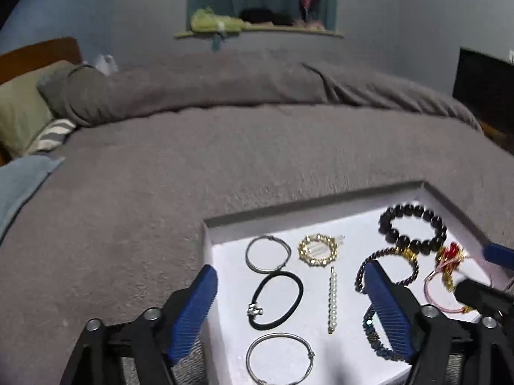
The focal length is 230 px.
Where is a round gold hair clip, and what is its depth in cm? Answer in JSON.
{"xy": [307, 254], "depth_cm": 22.7}
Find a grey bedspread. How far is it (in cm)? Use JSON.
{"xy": [108, 237], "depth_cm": 22.3}
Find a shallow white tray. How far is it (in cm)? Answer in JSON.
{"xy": [348, 373], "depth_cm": 13.5}
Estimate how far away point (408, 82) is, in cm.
71.2
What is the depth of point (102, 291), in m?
0.167
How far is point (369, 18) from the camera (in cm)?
166.5
